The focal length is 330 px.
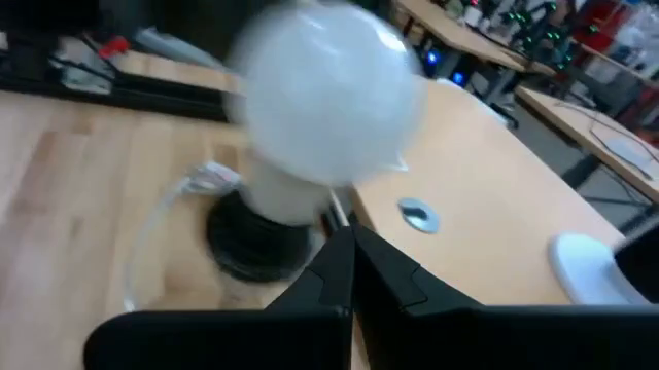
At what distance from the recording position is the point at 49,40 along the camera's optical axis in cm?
42.2

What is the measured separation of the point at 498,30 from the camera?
300.3cm

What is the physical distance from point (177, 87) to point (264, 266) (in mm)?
371

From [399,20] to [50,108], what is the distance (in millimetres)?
3586

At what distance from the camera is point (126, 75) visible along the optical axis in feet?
1.692

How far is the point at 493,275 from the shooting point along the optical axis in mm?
511

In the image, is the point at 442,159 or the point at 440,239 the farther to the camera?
the point at 442,159

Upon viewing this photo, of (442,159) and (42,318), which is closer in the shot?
(42,318)

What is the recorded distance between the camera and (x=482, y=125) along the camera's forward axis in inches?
41.76

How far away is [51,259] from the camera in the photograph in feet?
0.995

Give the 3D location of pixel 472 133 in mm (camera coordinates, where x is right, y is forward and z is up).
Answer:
(423, 975, 147)

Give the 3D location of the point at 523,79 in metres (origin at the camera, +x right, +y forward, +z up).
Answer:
(1.812, 3.065, 0.958)

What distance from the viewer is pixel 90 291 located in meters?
0.295

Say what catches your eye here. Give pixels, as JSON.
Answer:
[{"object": "bulb", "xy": [328, 98]}]

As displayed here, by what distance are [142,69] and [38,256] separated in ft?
1.301

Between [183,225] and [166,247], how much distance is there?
1.35 inches

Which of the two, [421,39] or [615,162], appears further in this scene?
[421,39]

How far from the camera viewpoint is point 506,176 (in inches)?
32.28
